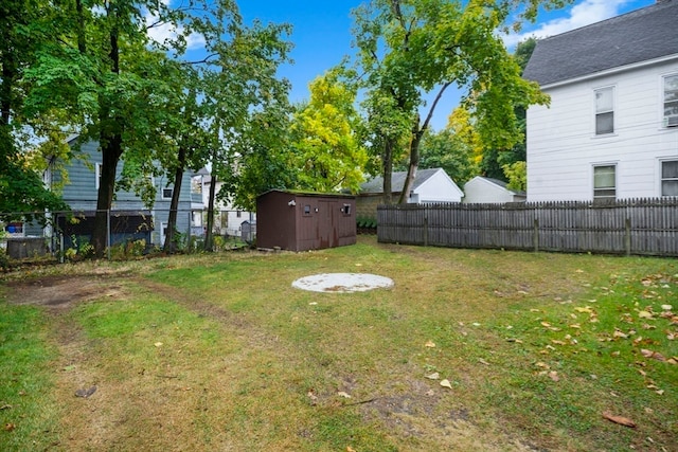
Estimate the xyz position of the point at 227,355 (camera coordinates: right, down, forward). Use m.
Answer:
(-1.19, 1.37, 3.84)

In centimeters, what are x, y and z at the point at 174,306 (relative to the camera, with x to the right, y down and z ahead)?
(-263, 128, 576)

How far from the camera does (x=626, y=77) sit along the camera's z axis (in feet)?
38.5

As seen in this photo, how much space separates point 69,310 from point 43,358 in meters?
2.11

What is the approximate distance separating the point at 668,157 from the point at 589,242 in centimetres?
425

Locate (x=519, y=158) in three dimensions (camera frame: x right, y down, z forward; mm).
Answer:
(15525, -5827, 31031)

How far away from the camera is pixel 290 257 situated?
11156 mm

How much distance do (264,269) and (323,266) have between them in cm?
152

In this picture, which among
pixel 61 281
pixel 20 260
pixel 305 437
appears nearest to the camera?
pixel 305 437

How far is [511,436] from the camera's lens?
251cm

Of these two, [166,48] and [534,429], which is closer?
[534,429]

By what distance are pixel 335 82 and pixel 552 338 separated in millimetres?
16285

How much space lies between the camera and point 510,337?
14.0 feet

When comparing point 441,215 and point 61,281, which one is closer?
point 61,281

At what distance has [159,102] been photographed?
9148mm

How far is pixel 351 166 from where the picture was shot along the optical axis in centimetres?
1947

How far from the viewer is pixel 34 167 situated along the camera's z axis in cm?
1333

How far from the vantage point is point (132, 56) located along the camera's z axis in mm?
11266

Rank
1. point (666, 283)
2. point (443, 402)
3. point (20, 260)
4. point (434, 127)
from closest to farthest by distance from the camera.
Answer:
point (443, 402)
point (666, 283)
point (20, 260)
point (434, 127)

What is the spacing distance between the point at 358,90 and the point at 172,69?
913 cm

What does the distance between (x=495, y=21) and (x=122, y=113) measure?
12459mm

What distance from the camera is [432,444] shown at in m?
2.42

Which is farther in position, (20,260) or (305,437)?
(20,260)
